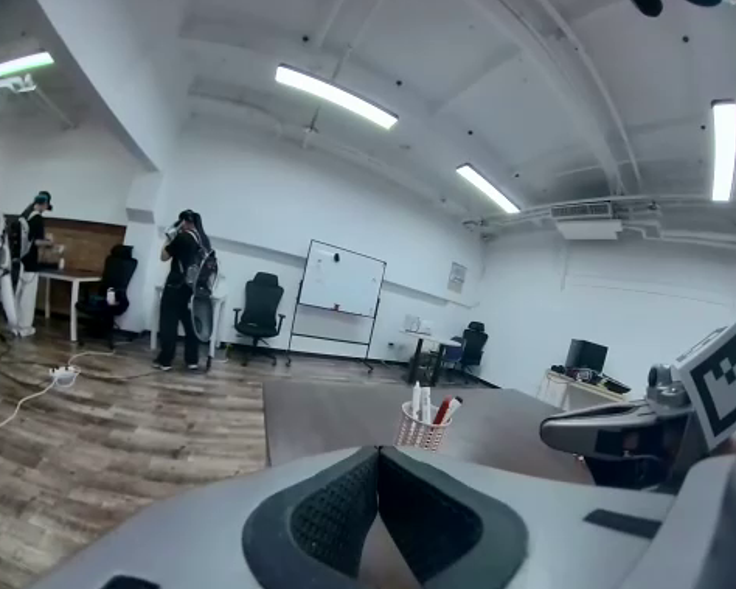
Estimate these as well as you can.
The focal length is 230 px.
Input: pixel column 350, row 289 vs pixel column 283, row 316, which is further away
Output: Pixel column 350, row 289
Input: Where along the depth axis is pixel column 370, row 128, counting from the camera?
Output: Approx. 2.95m
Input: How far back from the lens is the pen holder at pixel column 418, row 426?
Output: Approx. 0.31m
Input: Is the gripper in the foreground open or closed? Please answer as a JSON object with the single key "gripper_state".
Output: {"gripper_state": "closed"}
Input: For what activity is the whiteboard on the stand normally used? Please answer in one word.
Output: Writing
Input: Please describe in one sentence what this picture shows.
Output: The picture shows a wide-angle view of a white-walled room with a wooden floor, in which two people wearing backpacks stand on the left, a whiteboard stands near the far wall, and a gripper is visible in the foreground before a table.
